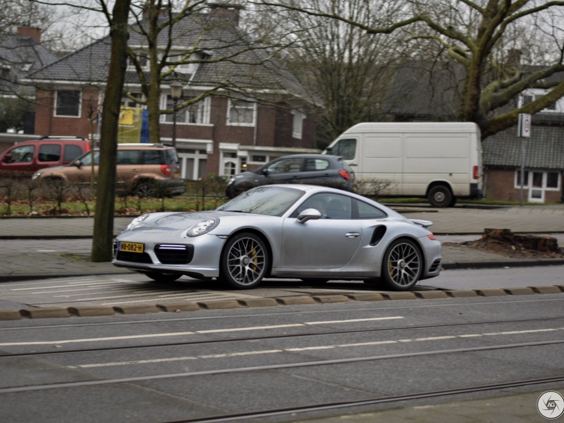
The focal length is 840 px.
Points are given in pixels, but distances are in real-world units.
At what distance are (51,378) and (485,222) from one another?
18.1 meters

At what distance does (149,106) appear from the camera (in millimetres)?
32976

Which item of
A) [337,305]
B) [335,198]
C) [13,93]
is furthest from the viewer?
[13,93]

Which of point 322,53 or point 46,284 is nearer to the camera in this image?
point 46,284

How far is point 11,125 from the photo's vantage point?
62.6 metres

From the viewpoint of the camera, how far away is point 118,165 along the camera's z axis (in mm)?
26882

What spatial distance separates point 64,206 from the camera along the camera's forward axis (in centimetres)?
2048

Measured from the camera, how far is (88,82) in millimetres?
33602

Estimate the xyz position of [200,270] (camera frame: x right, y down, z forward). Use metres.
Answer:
(-0.87, 0.63, 8.99)

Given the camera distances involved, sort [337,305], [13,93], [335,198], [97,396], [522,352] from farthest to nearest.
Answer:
1. [13,93]
2. [335,198]
3. [337,305]
4. [522,352]
5. [97,396]

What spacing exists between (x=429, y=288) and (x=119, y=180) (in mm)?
14016

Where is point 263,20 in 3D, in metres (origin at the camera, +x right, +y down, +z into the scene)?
(-0.76, -7.67, 33.57)

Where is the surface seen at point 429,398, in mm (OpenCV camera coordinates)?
(912, 1158, 5161)

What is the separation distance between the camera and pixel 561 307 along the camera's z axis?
9.41 meters

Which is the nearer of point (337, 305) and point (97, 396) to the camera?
point (97, 396)

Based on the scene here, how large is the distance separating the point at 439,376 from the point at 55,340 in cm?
289

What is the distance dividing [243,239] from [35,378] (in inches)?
172

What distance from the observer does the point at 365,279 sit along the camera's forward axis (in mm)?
10495

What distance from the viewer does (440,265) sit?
1103 centimetres

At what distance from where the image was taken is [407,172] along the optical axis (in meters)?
28.3

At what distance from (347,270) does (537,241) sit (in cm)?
714

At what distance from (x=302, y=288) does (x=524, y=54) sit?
35040 mm

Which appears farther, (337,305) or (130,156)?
(130,156)
